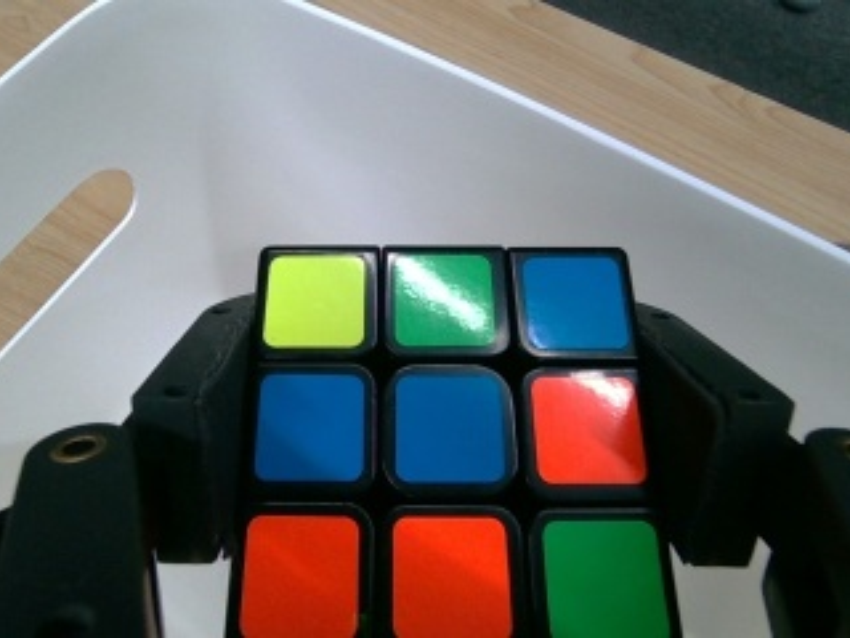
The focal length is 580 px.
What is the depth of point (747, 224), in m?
0.119
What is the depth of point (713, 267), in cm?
13.3
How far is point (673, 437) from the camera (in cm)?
7.8
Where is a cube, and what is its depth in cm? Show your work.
Location: (450, 439)
Edges: (391, 427), (513, 427)
Size in pixels = 513 - 391 = 122 px
Physical size ~ 1.7 cm
Depth = focal length * physical size / size in pixels = 580 * 1.7 / 122 = 8.1 cm
